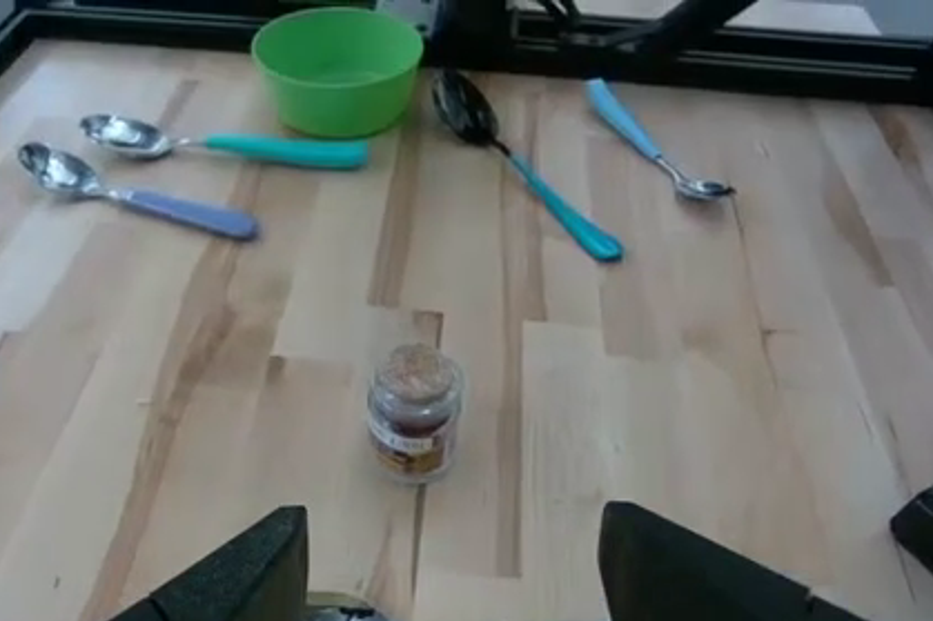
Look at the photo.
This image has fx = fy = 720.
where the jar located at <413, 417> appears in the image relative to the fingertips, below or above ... Above.
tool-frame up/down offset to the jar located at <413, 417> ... Down 1.9 inches.
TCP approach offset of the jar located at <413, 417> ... 7.1 inches.
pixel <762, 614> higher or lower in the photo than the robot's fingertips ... Lower.
